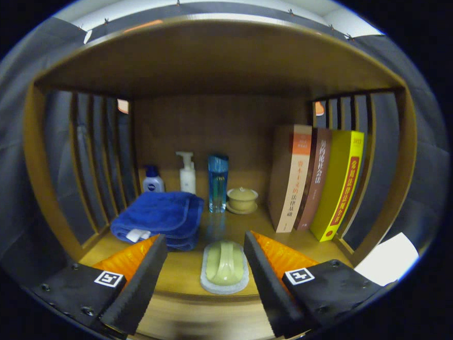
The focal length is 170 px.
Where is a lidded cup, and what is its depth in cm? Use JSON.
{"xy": [242, 200], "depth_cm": 42.4}
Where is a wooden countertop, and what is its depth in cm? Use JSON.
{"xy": [183, 275], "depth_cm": 24.0}
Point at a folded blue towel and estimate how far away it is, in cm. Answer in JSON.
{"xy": [160, 218], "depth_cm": 32.1}
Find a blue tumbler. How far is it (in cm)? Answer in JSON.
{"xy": [218, 183], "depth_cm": 44.3}
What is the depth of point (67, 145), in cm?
24.9
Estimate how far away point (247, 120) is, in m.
0.451
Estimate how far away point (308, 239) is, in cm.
30.7
